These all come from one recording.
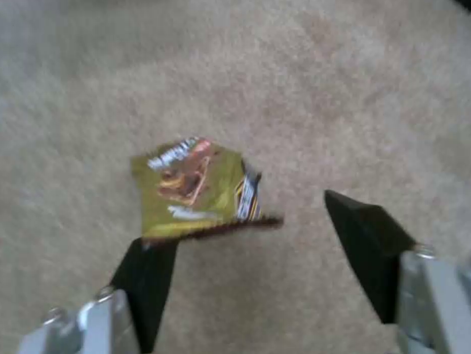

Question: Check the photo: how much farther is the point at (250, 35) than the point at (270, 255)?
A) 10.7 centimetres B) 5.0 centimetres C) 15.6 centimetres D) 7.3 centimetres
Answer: C

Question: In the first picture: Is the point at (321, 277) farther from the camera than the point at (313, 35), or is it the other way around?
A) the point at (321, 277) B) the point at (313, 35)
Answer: B

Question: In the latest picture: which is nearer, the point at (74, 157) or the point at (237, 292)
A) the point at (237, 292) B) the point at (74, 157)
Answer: A

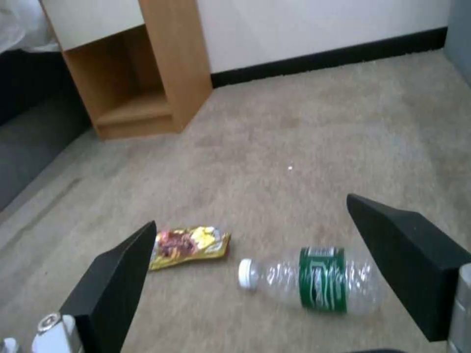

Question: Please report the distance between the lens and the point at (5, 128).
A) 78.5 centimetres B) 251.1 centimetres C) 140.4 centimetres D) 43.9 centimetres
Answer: A

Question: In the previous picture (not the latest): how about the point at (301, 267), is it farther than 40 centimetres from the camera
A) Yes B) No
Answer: B

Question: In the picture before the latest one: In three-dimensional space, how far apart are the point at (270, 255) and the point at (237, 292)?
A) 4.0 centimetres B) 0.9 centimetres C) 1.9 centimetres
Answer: A

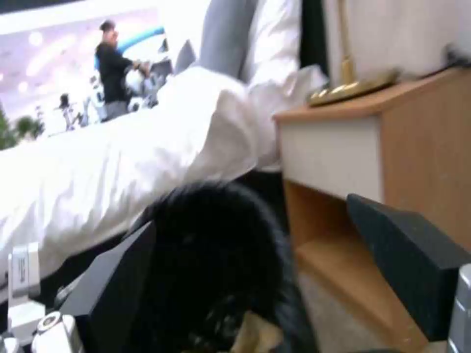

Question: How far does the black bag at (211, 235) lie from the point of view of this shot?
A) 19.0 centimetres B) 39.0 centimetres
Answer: B

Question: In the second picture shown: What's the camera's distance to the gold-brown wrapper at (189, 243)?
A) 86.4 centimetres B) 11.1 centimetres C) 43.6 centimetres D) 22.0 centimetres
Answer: C

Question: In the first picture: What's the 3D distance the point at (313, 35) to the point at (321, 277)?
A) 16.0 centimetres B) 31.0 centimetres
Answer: B

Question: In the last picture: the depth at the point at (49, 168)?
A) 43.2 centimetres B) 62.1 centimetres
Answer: B

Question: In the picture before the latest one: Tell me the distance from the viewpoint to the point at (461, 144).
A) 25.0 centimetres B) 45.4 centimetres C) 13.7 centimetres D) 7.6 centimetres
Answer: B

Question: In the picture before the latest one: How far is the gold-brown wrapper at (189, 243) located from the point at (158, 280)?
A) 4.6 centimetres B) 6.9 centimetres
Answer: B

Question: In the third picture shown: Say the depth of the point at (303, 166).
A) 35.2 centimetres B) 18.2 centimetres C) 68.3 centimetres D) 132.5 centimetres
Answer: C

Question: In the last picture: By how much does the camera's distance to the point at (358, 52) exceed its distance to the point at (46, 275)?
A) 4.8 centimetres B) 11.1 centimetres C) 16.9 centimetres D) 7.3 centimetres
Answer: C

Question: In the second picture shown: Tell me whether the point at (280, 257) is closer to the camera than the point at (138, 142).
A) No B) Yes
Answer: B

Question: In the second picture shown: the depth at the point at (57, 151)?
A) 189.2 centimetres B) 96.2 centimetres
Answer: B

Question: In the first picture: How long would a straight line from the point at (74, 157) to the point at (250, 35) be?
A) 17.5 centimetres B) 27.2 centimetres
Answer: B

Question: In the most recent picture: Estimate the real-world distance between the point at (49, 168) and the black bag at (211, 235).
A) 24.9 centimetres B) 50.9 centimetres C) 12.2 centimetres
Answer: B

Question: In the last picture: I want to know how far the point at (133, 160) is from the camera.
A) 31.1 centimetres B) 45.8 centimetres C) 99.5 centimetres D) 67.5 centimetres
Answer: D

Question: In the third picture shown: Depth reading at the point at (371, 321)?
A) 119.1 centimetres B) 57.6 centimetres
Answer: B

